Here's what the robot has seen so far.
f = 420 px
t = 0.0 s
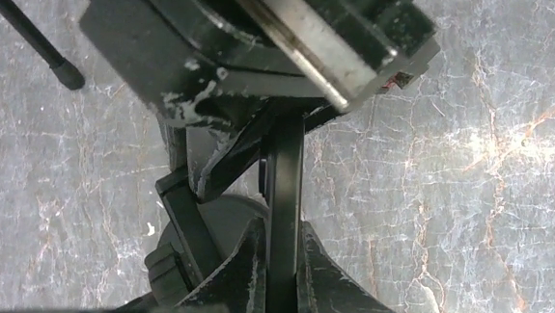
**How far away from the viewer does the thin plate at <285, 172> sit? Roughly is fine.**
About 10 cm.

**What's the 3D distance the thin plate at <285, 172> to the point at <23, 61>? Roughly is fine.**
About 39 cm.

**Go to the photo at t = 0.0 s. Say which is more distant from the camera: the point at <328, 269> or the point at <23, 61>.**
The point at <23, 61>.

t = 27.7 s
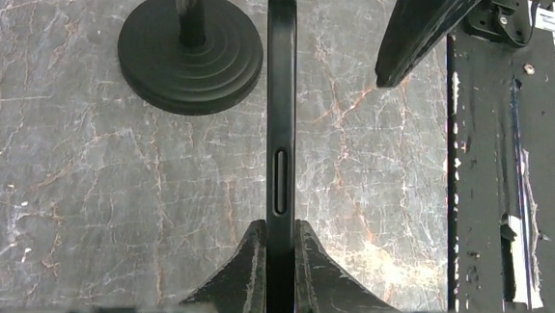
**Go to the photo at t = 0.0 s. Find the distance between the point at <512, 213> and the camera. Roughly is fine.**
About 29 cm.

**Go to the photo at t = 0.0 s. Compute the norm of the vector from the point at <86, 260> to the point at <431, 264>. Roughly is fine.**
About 28 cm.

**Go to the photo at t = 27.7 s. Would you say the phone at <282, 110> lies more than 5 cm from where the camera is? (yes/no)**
Yes.

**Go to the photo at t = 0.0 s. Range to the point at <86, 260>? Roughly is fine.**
About 36 cm.

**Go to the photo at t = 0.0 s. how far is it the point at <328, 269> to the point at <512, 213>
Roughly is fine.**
About 25 cm.

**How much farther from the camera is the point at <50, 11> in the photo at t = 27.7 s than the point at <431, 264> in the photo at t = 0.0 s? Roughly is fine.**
5 cm.

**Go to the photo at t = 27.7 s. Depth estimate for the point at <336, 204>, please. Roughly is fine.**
About 31 cm.

